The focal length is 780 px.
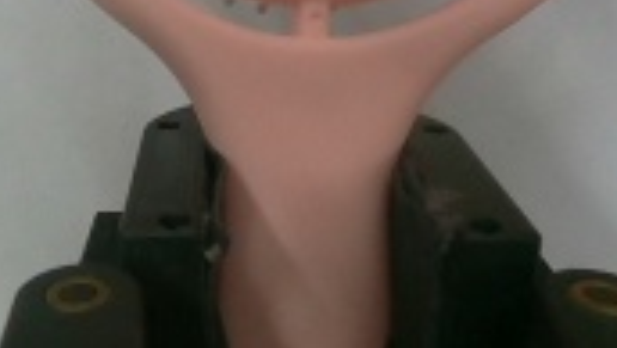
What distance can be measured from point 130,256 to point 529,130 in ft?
0.372

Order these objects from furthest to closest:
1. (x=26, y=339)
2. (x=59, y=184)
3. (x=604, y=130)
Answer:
(x=604, y=130) → (x=59, y=184) → (x=26, y=339)

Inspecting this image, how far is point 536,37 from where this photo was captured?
0.545 ft

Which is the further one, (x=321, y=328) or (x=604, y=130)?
(x=604, y=130)

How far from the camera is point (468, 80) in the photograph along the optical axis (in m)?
0.162

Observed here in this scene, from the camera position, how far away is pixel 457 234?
2.70 inches

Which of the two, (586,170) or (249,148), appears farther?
(586,170)

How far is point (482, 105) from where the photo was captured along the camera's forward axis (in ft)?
0.532

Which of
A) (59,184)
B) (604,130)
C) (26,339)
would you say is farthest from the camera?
(604,130)

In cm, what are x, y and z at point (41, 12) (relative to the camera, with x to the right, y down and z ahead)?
(-5.3, -3.2, 14.8)

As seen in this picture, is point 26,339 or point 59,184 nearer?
point 26,339

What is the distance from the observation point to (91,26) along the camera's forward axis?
0.150 m

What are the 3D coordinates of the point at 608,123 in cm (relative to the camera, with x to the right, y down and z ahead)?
(6.0, -1.1, 16.6)

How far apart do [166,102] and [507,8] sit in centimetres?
9.1

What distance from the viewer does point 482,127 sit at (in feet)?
0.530

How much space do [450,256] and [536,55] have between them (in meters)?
0.108

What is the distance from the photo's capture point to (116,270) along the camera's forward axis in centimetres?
6.9

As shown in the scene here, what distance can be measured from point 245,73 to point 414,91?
0.054 ft

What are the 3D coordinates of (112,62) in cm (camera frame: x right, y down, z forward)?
(-3.9, -2.2, 15.0)

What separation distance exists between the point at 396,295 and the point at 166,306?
0.023 meters

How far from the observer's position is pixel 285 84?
0.070 metres

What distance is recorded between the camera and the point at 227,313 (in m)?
0.078
